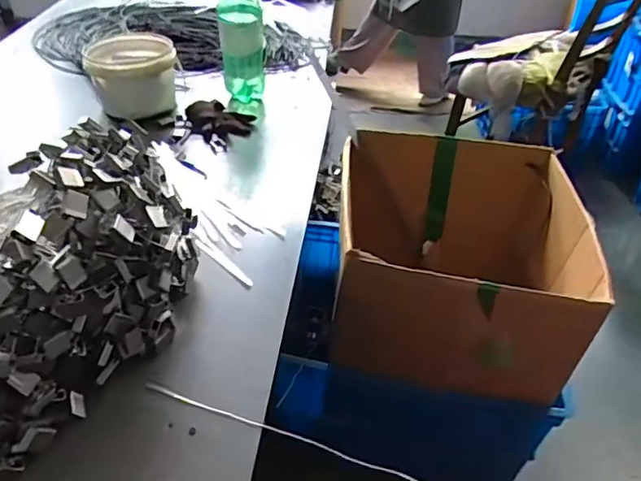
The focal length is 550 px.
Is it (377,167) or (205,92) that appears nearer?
(377,167)

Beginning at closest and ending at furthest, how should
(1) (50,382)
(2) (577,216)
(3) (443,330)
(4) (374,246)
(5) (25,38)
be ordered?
(1) (50,382) → (3) (443,330) → (2) (577,216) → (4) (374,246) → (5) (25,38)

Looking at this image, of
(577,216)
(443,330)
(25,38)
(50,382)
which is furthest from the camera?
(25,38)

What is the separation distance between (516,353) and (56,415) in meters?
0.793

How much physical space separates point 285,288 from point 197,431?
0.297 m

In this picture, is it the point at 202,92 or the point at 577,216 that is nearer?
the point at 577,216

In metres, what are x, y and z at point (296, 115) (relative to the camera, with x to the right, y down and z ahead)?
(-0.066, -0.344, 1.516)

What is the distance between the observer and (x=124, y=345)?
75.4 centimetres

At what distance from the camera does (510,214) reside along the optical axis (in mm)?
1395

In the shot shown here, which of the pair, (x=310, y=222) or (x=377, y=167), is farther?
(x=310, y=222)

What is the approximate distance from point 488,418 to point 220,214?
29.26 inches

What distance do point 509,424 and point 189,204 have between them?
33.36 inches

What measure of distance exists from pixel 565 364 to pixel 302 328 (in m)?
0.647

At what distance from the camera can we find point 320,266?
1.601m

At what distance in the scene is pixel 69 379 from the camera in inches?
28.29

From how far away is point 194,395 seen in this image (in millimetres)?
778

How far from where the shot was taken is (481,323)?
39.66 inches

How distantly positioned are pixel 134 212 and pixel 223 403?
0.296 meters

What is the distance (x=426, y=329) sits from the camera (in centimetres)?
107.1

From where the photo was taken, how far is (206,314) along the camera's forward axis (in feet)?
2.897

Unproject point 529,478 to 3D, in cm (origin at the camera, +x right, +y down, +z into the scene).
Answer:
(56.5, 64.7, 149.1)

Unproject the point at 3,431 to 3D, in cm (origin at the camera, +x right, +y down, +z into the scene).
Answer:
(-36.8, 22.1, 63.9)

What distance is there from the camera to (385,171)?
53.65 inches
